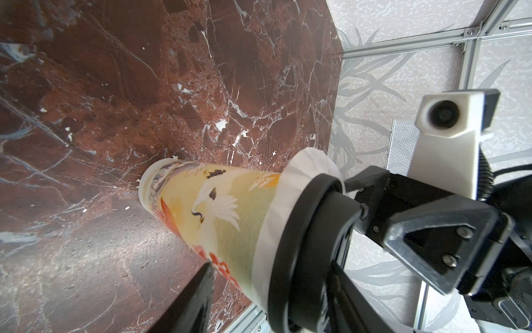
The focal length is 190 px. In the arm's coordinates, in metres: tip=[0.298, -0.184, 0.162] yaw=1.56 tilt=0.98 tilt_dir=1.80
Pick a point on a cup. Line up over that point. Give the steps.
Cup: at (219, 207)
Going straight down, the gripper lands at: (174, 220)
Offset right in the picture ≈ 0.000 m
Offset up in the picture ≈ 0.024 m
Picture right, in the arm's axes = (cos(yaw), sin(yaw)) = (cos(1.56), sin(1.56)) = (0.011, 1.000)
Picture up, in the arm's axes = (-sin(yaw), cos(yaw)) = (-1.000, 0.011)
Move = offset right * picture right + offset up * picture up = 0.000 * (0.011, 1.000) + 0.024 * (-1.000, 0.011) = (-0.024, 0.000) m
Goal = tip + move = (0.298, -0.184) + (-0.024, 0.000) = (0.274, -0.184) m
Distance to move = sqrt((-0.024)^2 + 0.000^2) = 0.024 m
Lined up before moving (within 0.02 m)? 0.024 >= 0.02, so no
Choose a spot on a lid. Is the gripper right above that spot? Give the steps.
Lid: at (311, 230)
Going straight down, the gripper lands at: (174, 220)
Offset right in the picture ≈ 0.006 m
Offset up in the picture ≈ 0.026 m (measured parallel to the ground, though from here the point appears below the landing spot)
Picture right, in the arm's axes = (cos(yaw), sin(yaw)) = (cos(1.56), sin(1.56)) = (0.011, 1.000)
Picture up, in the arm's axes = (-sin(yaw), cos(yaw)) = (-1.000, 0.011)
Move = offset right * picture right + offset up * picture up = 0.006 * (0.011, 1.000) + 0.026 * (-1.000, 0.011) = (-0.026, 0.006) m
Goal = tip + move = (0.298, -0.184) + (-0.026, 0.006) = (0.272, -0.178) m
Distance to move = sqrt((-0.026)^2 + 0.006^2) = 0.027 m
Lined up (within 0.02 m)? 0.027 >= 0.02, so no
